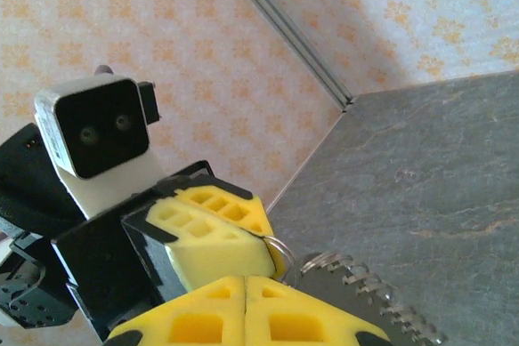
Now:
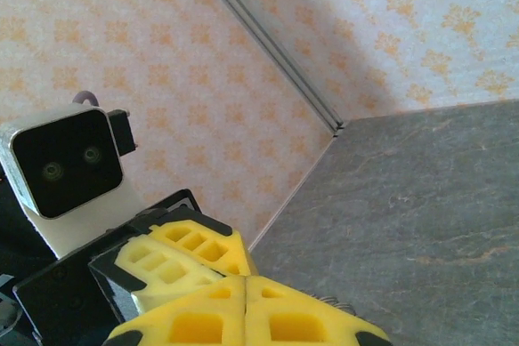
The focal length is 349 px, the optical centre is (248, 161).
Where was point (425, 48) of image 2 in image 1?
[437, 16]
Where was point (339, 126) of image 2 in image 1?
[349, 101]
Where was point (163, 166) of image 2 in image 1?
[169, 142]
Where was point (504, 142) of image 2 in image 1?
[517, 113]
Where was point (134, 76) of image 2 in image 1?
[139, 52]
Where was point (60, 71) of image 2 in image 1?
[65, 47]
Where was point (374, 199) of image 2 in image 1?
[380, 174]
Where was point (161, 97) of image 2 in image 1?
[166, 72]
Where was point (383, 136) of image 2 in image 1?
[392, 110]
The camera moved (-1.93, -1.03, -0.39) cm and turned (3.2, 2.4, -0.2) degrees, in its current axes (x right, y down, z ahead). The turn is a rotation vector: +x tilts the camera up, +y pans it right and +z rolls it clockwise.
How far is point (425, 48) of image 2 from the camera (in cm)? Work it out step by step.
In image 1: (437, 16)
Lens distortion: small
Corrected for the turn = (437, 16) rotated by (-3.2, -2.4, 0.2) degrees = (415, 42)
Parallax in x = 415 - 425 = -10 px
Pixels from centre = 415 - 248 = 167 px
Depth = (focal length * move right - pixels from centre * move ahead) / parallax = (349 * (-1.93) - 167 * (-0.39)) / (-10) = (-673.57 - (-65.13)) / (-10) = -608.44 / (-10) = 60.8 cm
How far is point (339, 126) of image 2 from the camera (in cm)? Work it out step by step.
In image 1: (349, 101)
Lens distortion: small
Corrected for the turn = (349, 101) rotated by (-3.2, -2.4, 0.2) degrees = (333, 122)
Parallax in x = 333 - 339 = -6 px, too small to triangulate
Depth by eye ≈ 95.5 cm
